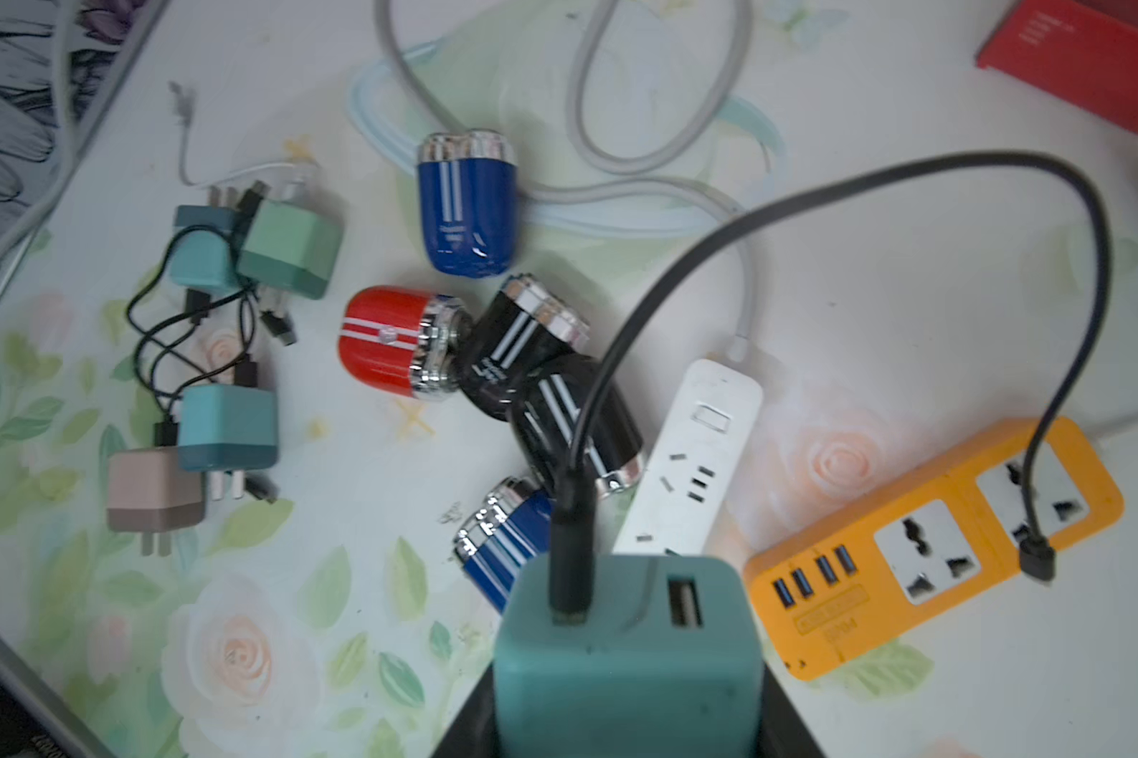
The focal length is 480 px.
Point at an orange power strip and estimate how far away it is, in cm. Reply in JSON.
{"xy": [902, 554], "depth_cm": 22.0}
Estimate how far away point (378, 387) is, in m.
0.276
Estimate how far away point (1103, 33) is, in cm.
21.4
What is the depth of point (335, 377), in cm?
30.2
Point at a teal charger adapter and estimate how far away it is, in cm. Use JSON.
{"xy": [629, 695], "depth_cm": 6.9}
